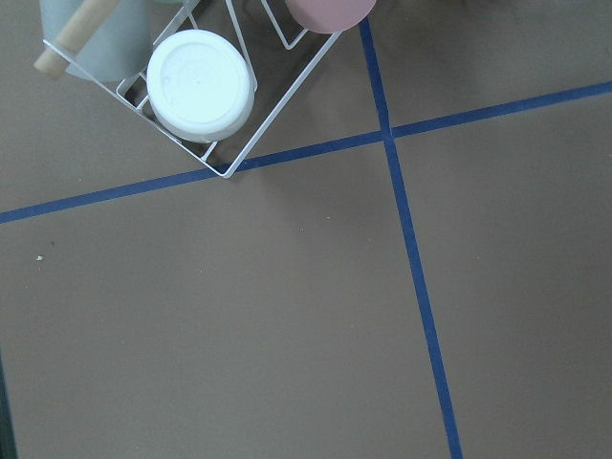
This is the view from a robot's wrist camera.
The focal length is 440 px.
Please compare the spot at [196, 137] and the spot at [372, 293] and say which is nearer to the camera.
The spot at [196, 137].
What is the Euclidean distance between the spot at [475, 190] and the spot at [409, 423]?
216 millimetres.
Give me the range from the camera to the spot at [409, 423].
397 millimetres.
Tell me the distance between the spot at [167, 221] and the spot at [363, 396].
242 millimetres.
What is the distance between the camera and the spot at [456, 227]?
401 millimetres.
